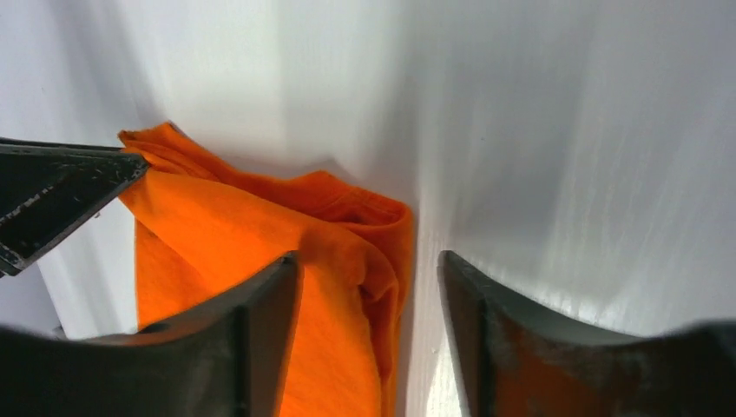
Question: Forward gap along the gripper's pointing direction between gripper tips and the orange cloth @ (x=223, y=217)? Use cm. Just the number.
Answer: 3.1

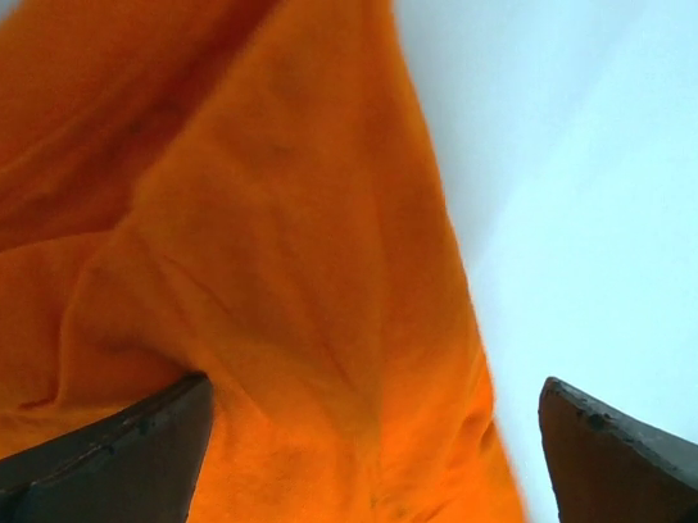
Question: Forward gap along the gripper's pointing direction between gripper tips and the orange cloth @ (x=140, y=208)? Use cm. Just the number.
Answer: 1.2

